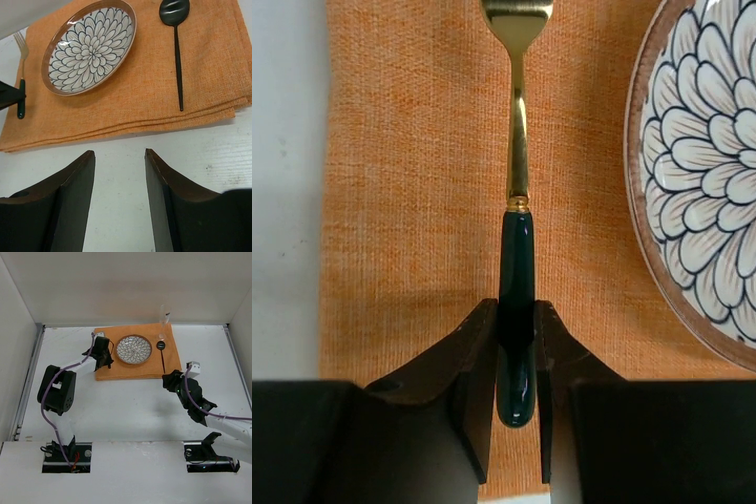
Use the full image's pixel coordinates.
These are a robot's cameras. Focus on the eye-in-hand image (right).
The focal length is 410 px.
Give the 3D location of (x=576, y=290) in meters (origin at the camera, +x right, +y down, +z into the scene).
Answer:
(0.034, 0.018, 0.190)

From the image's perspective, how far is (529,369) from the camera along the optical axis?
15.0 centimetres

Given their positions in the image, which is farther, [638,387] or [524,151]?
[524,151]

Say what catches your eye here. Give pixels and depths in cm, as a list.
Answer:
- fork [517, 136]: 14.5 cm

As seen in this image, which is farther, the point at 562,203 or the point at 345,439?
the point at 562,203

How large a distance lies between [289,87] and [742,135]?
202 mm

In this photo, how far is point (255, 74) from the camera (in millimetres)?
168

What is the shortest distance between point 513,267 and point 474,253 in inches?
1.43

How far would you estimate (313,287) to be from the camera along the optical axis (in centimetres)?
18.0

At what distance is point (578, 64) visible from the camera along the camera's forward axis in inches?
7.03

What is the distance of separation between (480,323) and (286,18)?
0.147 meters

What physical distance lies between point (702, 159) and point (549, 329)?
133 mm

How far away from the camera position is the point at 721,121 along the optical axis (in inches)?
7.36

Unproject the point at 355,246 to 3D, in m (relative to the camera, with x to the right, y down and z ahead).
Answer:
(-0.055, -0.002, 0.158)

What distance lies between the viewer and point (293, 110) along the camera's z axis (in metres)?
0.172

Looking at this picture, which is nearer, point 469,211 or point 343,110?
point 343,110

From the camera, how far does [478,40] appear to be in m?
0.166

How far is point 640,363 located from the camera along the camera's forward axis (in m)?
0.199
